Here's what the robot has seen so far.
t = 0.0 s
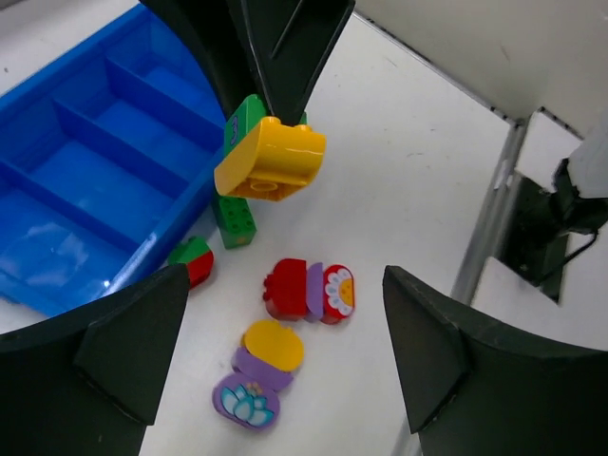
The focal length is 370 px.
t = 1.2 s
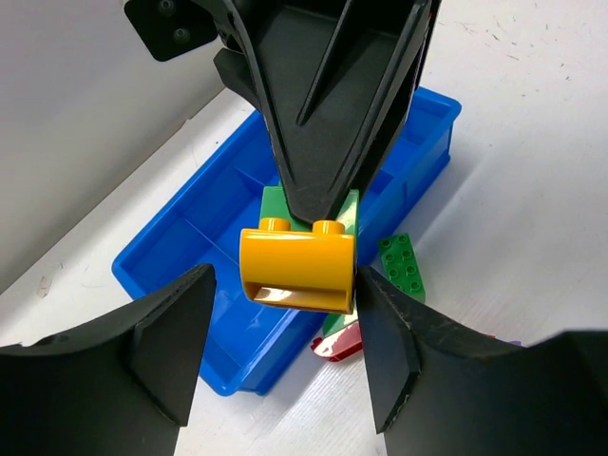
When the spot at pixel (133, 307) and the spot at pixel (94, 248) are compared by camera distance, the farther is the spot at pixel (94, 248).
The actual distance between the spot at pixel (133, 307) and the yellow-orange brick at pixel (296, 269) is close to 0.05 m.
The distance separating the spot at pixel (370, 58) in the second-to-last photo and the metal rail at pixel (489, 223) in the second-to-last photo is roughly 0.36 m.
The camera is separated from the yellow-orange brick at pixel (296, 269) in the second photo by 0.11 m.
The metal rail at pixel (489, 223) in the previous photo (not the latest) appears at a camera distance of 0.58 m.
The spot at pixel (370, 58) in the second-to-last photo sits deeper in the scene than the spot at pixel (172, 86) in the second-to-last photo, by 0.17 m.
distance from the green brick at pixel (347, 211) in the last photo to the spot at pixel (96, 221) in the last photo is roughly 0.53 m
